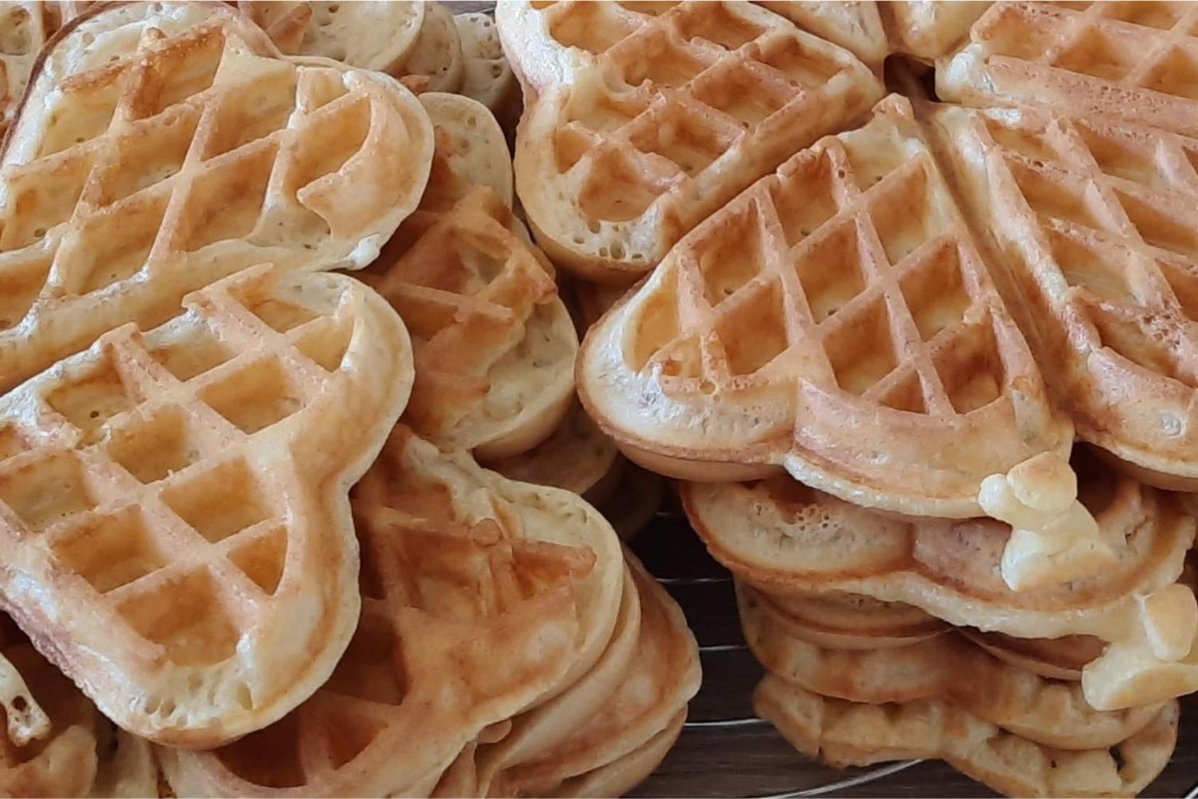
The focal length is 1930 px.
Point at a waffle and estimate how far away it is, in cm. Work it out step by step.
Location: (828, 340)
Opposite edges: (587, 337), (1022, 340)
Span in pixels = √((1022 - 587)² + (340 - 337)²) = 435 px
True span ≈ 7.5 cm
Distance from the camera = focal length × true span / span in pixels = 1930 × 7.5 / 435 = 33.3 cm
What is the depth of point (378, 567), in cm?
31.9
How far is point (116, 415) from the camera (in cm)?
32.1
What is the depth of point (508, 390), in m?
0.348
